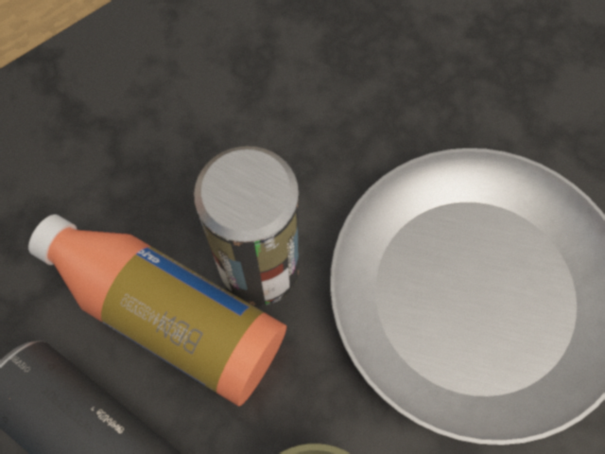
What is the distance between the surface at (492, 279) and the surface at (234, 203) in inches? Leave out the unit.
8
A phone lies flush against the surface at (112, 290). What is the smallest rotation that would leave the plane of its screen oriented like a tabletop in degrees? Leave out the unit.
23
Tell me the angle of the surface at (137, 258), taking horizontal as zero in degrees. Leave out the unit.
29
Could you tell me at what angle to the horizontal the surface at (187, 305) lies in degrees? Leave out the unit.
8
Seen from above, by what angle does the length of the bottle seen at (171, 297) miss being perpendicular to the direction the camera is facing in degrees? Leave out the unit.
31
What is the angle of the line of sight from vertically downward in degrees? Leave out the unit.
21
